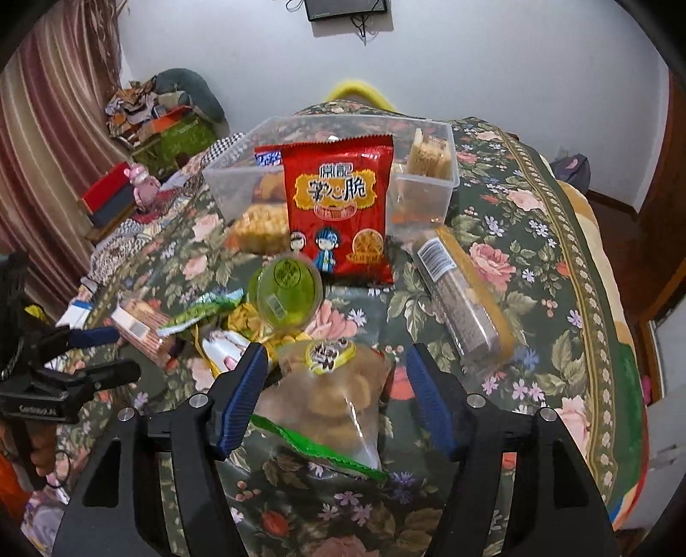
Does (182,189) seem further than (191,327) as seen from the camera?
Yes

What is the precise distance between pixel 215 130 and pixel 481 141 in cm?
174.1

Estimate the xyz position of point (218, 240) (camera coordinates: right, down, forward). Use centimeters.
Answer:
(-13.7, -5.2, 29.0)

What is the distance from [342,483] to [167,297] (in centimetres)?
24.3

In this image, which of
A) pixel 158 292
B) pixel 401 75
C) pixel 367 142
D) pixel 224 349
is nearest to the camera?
pixel 224 349

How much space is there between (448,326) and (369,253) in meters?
0.079

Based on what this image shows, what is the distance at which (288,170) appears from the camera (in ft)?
0.656

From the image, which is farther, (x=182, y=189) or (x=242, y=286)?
(x=182, y=189)

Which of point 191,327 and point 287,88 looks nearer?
point 191,327

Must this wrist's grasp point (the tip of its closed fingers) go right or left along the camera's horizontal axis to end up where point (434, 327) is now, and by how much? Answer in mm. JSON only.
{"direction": "right", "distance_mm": 72}

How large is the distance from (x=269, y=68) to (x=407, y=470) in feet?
5.650

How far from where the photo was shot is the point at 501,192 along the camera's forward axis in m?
0.283

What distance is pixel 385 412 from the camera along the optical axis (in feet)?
0.496

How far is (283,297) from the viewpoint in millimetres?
178

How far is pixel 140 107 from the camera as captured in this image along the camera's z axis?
3.653 feet

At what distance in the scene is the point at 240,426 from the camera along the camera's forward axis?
0.071 metres

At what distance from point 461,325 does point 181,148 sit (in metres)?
1.719

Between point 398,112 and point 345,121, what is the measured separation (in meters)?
1.199

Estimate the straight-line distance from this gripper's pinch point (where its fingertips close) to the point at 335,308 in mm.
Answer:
77

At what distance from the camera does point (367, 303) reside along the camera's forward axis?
0.203 metres

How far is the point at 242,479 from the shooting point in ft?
0.394

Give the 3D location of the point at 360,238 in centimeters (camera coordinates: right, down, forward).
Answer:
(1.9, -3.4, 19.5)

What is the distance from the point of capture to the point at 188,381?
0.170 meters

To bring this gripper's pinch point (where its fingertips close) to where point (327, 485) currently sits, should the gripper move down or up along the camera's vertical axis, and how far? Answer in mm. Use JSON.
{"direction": "down", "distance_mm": 75}

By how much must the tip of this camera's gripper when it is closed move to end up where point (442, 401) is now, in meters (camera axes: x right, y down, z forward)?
(0.031, -0.001, -0.059)

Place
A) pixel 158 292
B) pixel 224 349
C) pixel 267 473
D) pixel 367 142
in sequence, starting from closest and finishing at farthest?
1. pixel 267 473
2. pixel 224 349
3. pixel 367 142
4. pixel 158 292

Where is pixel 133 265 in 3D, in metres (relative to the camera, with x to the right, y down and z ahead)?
(-0.351, -0.034, 0.364)
